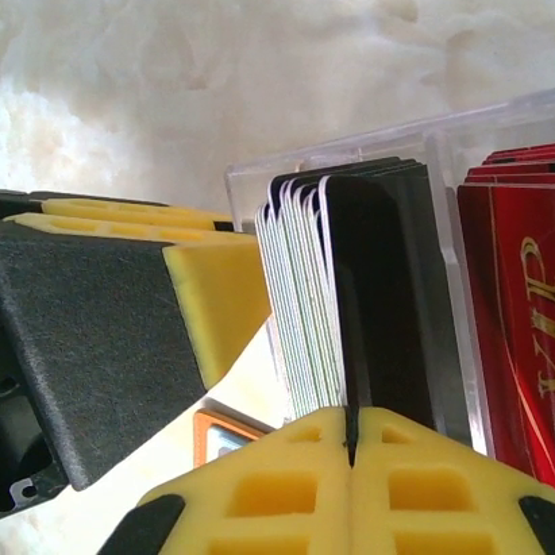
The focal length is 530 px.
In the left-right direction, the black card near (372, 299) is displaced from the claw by 0.3 centimeters right.
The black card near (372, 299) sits 10.1 centimeters from the camera.
